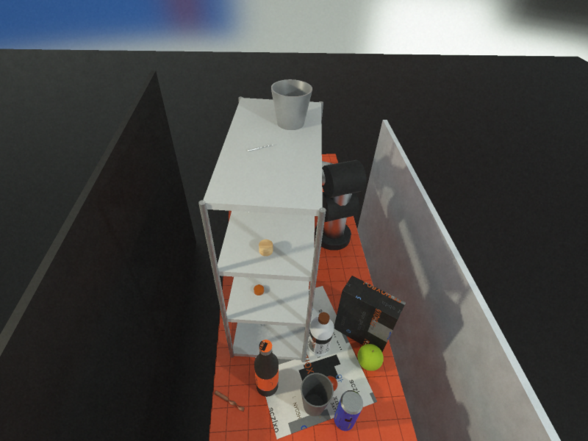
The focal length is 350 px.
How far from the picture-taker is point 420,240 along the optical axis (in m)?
1.31

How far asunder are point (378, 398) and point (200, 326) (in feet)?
3.60

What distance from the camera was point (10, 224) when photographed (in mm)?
2237

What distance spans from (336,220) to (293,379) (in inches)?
21.42

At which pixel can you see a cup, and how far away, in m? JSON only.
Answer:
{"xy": [291, 106], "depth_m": 0.733}

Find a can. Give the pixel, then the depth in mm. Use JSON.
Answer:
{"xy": [348, 410], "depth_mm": 789}

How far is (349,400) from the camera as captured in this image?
0.81 m

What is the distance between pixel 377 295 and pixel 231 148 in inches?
21.22

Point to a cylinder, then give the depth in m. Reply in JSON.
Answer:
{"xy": [265, 248], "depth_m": 0.752}

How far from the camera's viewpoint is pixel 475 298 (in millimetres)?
965

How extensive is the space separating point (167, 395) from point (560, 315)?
2058 millimetres

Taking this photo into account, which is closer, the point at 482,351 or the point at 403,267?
the point at 482,351

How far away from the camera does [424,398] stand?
1.30 m

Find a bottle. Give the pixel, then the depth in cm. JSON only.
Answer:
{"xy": [320, 334], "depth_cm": 93.5}

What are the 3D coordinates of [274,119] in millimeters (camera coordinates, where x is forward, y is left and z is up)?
(816, 46, 238)

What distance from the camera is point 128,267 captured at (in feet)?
3.66

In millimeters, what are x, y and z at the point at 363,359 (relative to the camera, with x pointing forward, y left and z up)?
(959, -192, -383)

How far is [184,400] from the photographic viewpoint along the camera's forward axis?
1521 millimetres

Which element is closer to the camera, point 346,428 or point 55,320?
point 55,320

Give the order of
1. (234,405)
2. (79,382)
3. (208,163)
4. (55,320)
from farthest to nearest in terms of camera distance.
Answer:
(208,163) > (234,405) > (79,382) > (55,320)

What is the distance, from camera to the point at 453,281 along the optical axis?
1077mm
